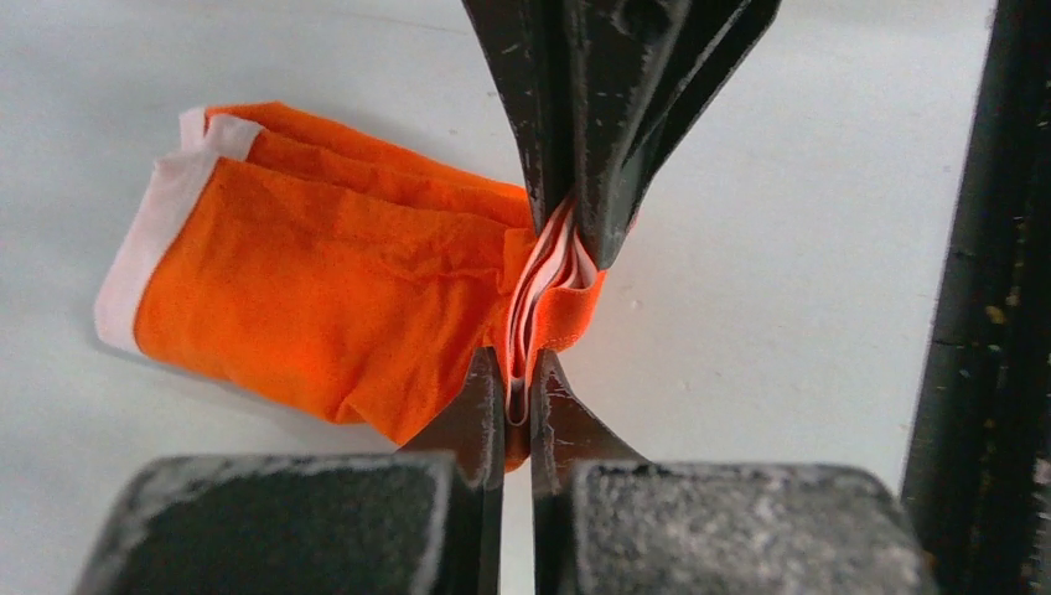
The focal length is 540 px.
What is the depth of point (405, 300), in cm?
18.4
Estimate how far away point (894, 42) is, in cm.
22.0
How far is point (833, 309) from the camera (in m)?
0.184
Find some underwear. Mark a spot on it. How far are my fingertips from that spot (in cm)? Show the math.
Where the fingertips would meet: pixel (523, 366), depth ≈ 14.9 cm
Underwear: pixel (335, 298), depth ≈ 18.5 cm
Forward = object depth - fingertip depth = 18.5 - 14.9 = 3.6 cm
Right of the fingertips ≈ -6.6 cm
Down from the fingertips ≈ -1.9 cm
Straight-line distance = sqrt(forward^2 + right^2 + down^2) = sqrt(3.6^2 + (-6.6)^2 + (-1.9)^2) = 7.8 cm
